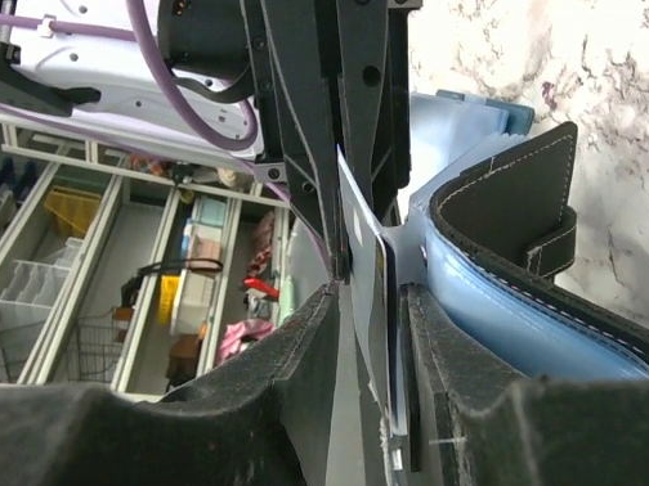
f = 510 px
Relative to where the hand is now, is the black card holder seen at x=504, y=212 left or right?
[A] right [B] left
[A]
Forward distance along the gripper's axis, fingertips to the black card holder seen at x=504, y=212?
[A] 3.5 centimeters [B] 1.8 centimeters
[A]
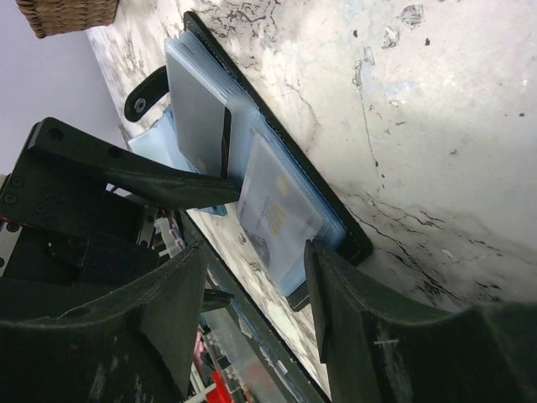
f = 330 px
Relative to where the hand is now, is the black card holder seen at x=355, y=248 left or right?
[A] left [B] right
[B]
